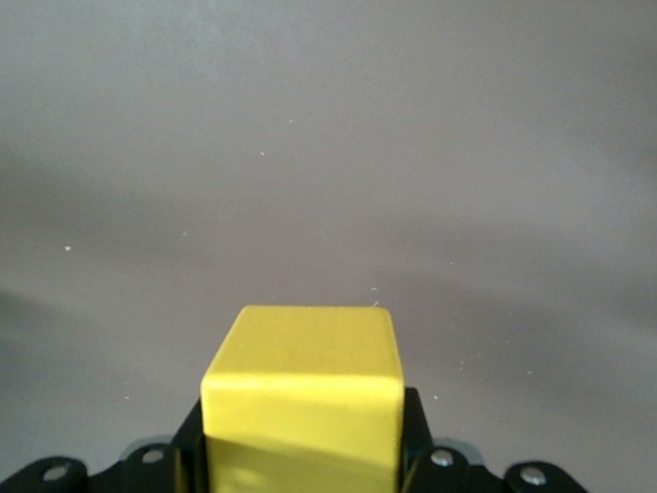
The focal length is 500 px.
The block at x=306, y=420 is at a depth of 125 mm.
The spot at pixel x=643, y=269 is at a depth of 384 mm.
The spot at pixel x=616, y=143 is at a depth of 363 mm.
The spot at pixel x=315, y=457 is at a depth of 127 mm.
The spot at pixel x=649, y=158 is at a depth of 363 mm.
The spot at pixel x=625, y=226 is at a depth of 377 mm.
